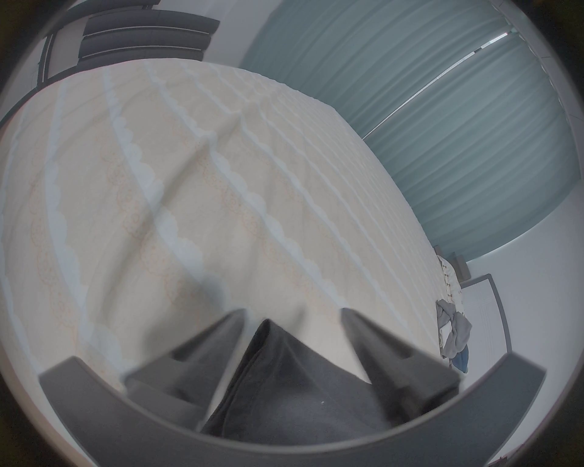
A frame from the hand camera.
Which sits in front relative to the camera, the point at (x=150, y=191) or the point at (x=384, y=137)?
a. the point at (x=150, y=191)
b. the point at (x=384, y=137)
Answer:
a
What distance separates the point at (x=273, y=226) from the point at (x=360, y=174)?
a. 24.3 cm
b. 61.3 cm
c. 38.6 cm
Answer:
c
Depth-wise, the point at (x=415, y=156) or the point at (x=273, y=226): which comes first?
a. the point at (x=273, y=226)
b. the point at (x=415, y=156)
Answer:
a
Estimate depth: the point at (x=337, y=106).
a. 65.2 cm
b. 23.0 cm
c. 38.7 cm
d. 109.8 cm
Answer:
d
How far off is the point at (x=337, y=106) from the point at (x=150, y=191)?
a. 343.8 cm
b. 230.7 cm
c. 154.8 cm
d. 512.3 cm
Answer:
c
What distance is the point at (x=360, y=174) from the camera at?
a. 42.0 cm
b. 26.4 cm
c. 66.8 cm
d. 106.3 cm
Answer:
a
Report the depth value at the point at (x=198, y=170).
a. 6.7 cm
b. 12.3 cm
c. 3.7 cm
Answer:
b
